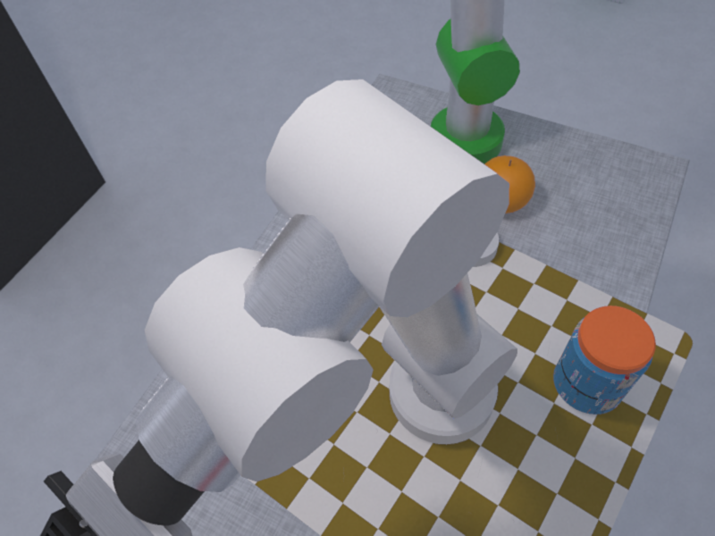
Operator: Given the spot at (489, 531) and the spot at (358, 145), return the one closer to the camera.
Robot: the spot at (358, 145)
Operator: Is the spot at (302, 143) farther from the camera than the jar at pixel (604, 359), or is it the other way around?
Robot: the jar at pixel (604, 359)
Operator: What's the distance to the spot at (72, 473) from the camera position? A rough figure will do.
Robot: 134 cm
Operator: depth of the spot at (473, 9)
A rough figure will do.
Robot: 71 cm
